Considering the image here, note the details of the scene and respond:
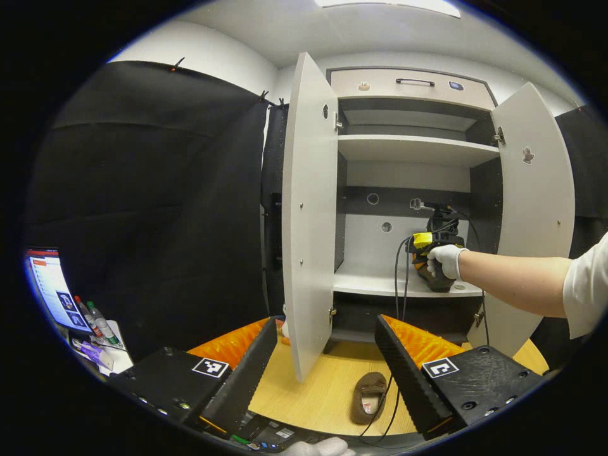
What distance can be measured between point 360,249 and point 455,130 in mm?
691

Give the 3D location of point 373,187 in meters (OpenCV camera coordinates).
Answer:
(0.260, -0.178, 0.721)

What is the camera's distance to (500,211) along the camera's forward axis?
34.9 centimetres

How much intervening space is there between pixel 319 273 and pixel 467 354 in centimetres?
34.2

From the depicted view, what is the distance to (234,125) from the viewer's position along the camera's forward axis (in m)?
0.90

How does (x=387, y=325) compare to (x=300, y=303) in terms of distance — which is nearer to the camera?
(x=387, y=325)

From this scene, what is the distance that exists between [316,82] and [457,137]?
63.3 cm

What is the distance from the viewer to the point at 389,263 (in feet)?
2.35

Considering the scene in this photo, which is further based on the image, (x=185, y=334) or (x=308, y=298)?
(x=185, y=334)

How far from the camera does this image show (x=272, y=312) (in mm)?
1321

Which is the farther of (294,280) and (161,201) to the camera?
(161,201)

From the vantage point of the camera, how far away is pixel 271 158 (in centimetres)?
116.2

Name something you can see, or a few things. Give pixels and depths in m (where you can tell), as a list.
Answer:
- monitor (54, 289)
- white shoe cabinet (410, 149): 0.497 m
- wooden floor (316, 392)
- handle (414, 82)
- brown fuzzy shoe (368, 395)

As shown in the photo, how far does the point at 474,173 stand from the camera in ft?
1.70

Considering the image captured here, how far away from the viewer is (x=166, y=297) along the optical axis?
67.2 cm

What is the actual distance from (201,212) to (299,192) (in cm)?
71.6

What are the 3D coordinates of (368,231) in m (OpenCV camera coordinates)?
(0.246, 0.015, 0.747)

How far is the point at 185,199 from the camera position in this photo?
29.68 inches
